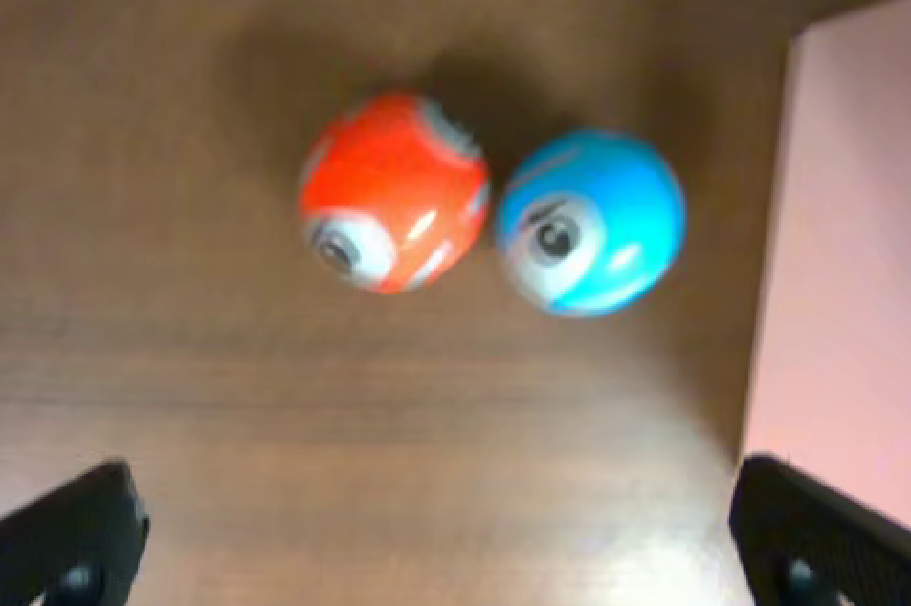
**Question:** After a 90-degree counterclockwise rotation of the image, is the orange face ball seen at (393,205) positioned above or below the blue face ball seen at (592,203)?
**Answer:** Below

**Question:** Sliding the blue face ball seen at (592,203) toward the orange face ball seen at (393,205)? Push it left or right, as the camera sees it?
**Answer:** Left

